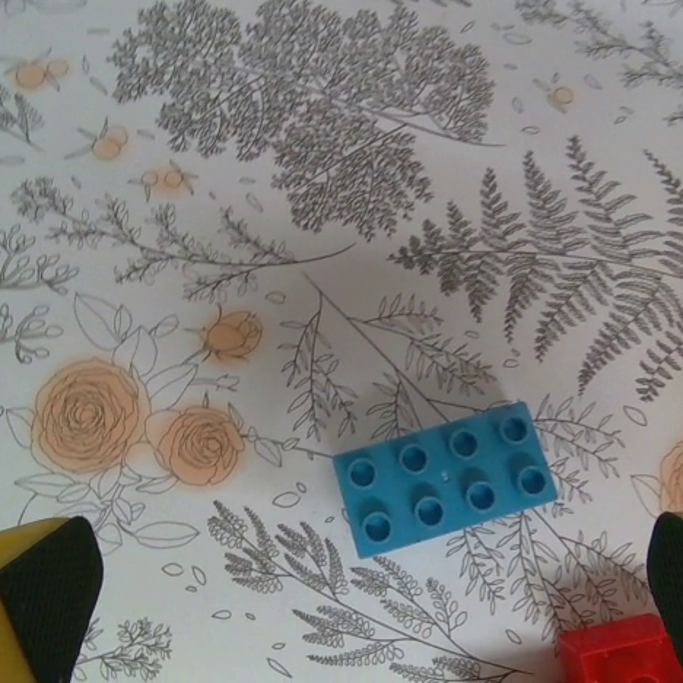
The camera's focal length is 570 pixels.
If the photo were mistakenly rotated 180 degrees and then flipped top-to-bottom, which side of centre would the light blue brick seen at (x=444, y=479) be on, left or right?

Left

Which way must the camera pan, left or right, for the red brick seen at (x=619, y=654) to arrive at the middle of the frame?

Right

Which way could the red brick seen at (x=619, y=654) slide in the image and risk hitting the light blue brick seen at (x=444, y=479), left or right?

Left

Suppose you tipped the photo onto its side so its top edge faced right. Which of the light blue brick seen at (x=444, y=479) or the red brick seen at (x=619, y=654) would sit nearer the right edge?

The light blue brick

